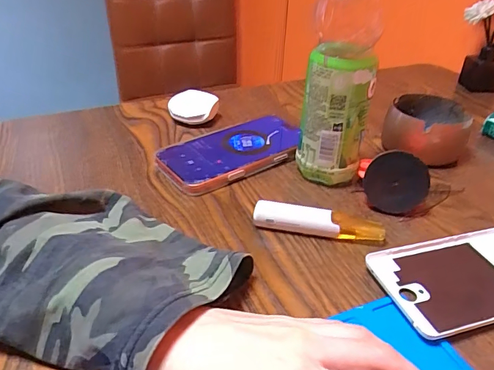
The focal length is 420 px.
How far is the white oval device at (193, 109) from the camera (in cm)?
51.0
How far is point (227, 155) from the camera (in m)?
0.43
